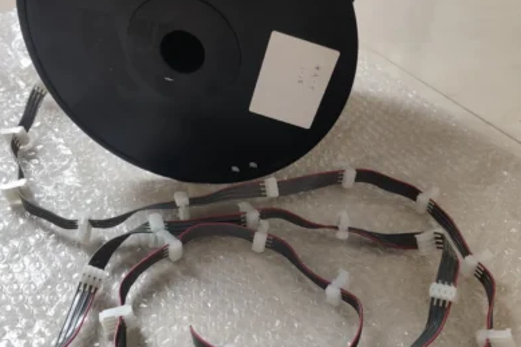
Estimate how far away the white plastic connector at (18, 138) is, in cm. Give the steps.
Opposite edges: (6, 128), (29, 148)
Real size ≈ 2.7 cm
Size in the image = sqrt((29 - 6)^2 + (148 - 128)^2) = 30 px
Focal length ≈ 600 px
Distance = focal length * real size / size in the image = 600 * 2.7 / 30 = 54.0 cm
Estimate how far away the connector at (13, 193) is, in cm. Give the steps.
Opposite edges: (3, 194), (28, 185)
Real size ≈ 2.2 cm
Size in the image = sqrt((28 - 3)^2 + (194 - 185)^2) = 27 px
Distance = focal length * real size / size in the image = 600 * 2.2 / 27 = 48.9 cm
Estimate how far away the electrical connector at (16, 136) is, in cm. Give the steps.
Opposite edges: (6, 128), (29, 148)
Real size ≈ 2.7 cm
Size in the image = sqrt((29 - 6)^2 + (148 - 128)^2) = 30 px
Distance = focal length * real size / size in the image = 600 * 2.7 / 30 = 54.0 cm
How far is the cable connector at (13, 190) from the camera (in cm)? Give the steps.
Opposite edges: (3, 194), (28, 185)
Real size ≈ 2.2 cm
Size in the image = sqrt((28 - 3)^2 + (194 - 185)^2) = 27 px
Distance = focal length * real size / size in the image = 600 * 2.2 / 27 = 48.9 cm
